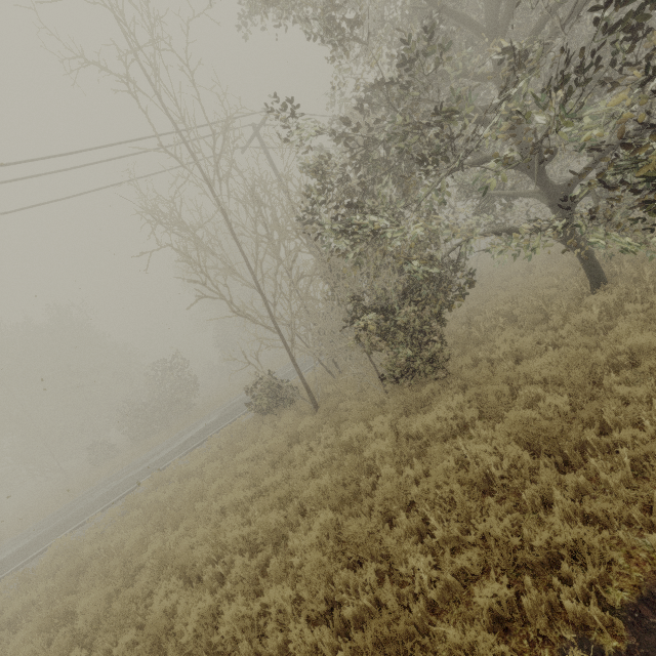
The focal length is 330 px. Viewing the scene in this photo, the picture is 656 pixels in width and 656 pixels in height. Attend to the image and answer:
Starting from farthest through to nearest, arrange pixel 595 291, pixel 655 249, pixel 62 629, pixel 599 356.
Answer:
1. pixel 655 249
2. pixel 595 291
3. pixel 62 629
4. pixel 599 356

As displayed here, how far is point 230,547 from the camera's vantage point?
6.46 m

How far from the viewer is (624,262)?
30.8 ft

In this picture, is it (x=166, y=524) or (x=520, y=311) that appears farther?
(x=520, y=311)

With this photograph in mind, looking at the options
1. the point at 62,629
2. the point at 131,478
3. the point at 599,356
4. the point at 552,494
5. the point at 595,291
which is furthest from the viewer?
the point at 131,478

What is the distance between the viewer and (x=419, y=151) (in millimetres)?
8758

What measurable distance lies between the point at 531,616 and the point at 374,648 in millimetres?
1593

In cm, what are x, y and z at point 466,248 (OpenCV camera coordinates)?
(388, -222, 916)

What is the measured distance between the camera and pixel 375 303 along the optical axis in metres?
9.99

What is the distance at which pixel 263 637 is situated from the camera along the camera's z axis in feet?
15.0

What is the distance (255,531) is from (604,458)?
5.92 meters

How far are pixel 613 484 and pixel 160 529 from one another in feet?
34.6

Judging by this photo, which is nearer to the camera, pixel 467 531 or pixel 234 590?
pixel 467 531

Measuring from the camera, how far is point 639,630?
2.88 metres

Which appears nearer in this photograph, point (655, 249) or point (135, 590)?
point (135, 590)

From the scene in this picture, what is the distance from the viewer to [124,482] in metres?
16.2

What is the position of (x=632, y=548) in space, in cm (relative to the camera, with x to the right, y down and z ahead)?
(320, 231, 344)

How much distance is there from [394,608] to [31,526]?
77.0 feet

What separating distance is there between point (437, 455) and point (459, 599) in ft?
7.22

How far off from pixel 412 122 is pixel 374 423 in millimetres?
7439

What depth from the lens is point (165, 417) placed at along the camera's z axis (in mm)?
26609

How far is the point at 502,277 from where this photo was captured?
16.3m

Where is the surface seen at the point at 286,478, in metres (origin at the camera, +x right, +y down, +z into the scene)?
(-1.03, 3.74, 8.16)
